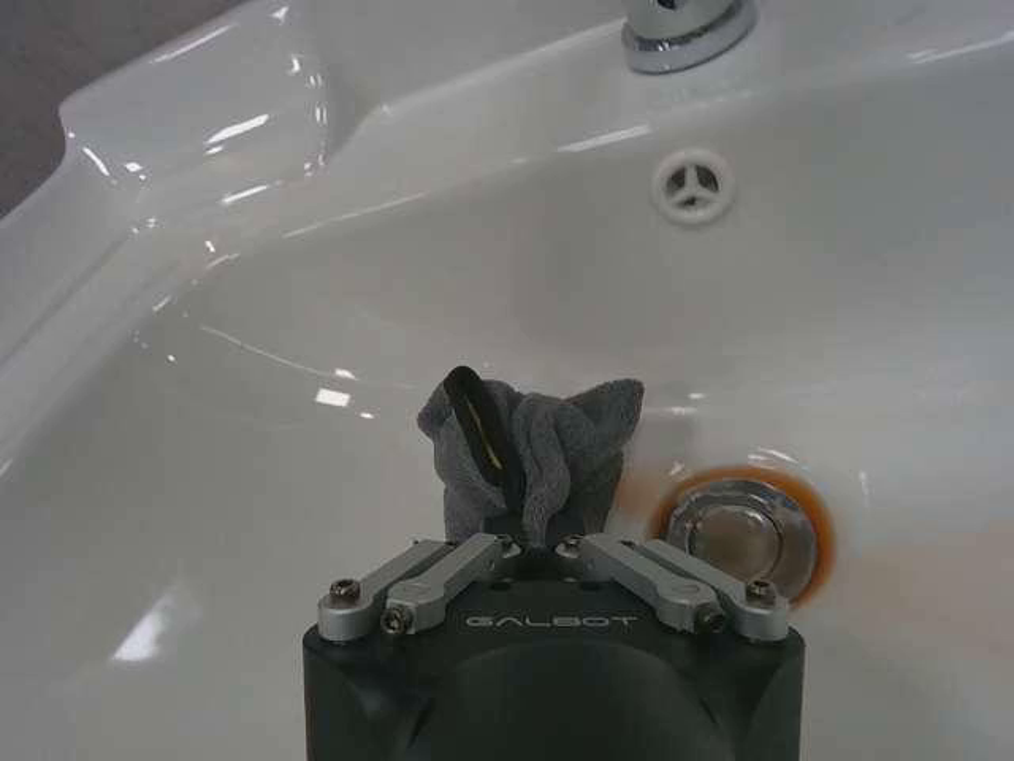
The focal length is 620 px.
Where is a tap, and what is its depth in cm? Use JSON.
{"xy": [670, 35], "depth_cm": 22.9}
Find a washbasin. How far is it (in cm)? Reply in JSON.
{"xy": [290, 221], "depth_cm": 30.7}
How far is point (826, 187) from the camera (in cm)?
20.7
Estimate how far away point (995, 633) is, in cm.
18.9
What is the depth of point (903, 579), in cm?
20.9
